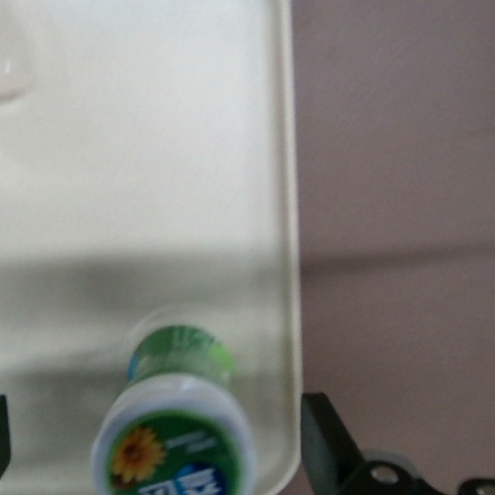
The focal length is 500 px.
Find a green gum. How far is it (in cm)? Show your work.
Position in the image: (172, 464)
Edge pixels: (100, 430), (250, 430)
Size in pixels = 250 - 100 = 150 px
Actual size: about 4.9 cm
Depth = focal length * actual size / size in pixels = 500 * 4.9 / 150 = 16.3 cm
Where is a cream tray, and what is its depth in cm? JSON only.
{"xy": [158, 113], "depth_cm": 23.0}
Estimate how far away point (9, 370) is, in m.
0.245
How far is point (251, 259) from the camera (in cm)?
23.7
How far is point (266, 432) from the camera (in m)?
0.246
